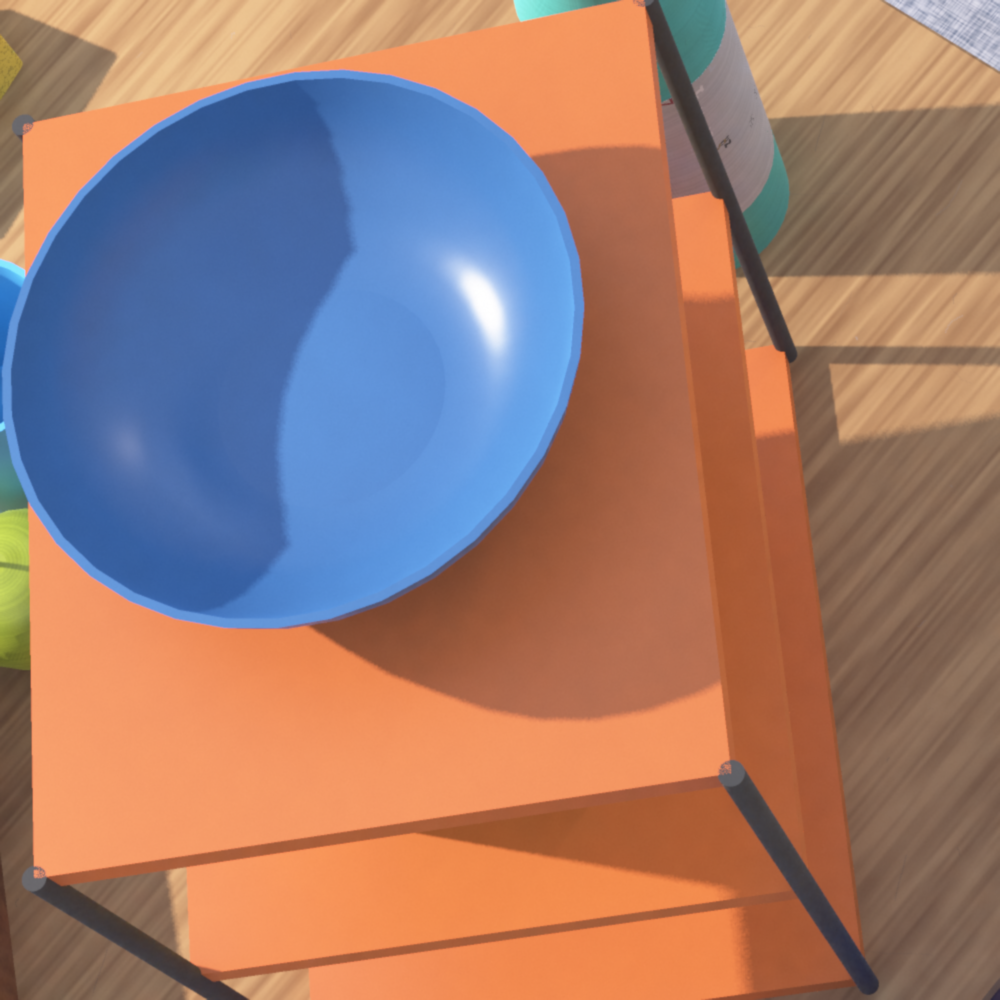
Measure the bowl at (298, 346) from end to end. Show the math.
Real size: about 18.8 cm
Edge pixels: (80, 565), (510, 135)
Size in the image = sqrt((510 - 80)^2 + (565 - 135)^2) = 608 px
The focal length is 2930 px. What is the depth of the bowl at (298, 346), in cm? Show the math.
Depth = focal length * real size / size in the image = 2930 * 18.8 / 608 = 90.6 cm
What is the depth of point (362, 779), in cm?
89.9
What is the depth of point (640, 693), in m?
0.886
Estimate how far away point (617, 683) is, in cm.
88.9
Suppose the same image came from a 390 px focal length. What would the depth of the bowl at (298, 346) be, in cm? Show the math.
Depth = focal length * real size / size in the image = 390 * 18.8 / 608 = 12.1 cm
